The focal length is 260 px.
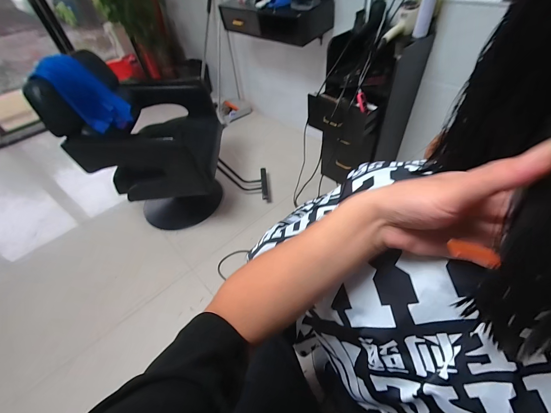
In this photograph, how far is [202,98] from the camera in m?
1.416

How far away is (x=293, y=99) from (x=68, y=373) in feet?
7.230

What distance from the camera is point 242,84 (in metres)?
2.160

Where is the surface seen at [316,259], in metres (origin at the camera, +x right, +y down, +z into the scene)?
(0.041, 0.053, 0.252)

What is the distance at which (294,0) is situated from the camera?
3.955ft

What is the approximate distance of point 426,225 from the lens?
0.193m

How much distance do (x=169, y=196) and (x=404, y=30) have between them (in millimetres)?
1350

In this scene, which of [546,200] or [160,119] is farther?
[160,119]

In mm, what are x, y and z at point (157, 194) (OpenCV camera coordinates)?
(-684, -70, 1491)

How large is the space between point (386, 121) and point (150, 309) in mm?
1360

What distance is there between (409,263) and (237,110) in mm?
2206

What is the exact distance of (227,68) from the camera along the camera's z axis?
2.089 m

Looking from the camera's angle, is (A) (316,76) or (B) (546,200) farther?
(A) (316,76)

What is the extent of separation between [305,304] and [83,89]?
1.307 m

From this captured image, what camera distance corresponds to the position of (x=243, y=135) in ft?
7.360

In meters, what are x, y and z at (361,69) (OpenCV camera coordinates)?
(0.370, -0.592, 1.104)

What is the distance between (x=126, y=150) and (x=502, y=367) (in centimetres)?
151.9

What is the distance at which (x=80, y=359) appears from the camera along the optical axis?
104.8 centimetres

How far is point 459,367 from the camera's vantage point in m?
0.227

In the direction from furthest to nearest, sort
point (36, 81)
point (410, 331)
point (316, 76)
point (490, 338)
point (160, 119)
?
1. point (316, 76)
2. point (160, 119)
3. point (36, 81)
4. point (410, 331)
5. point (490, 338)

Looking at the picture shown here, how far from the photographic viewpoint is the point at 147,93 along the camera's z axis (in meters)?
1.369

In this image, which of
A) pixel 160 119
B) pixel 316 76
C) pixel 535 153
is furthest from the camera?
pixel 316 76

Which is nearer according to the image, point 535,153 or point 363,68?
point 535,153
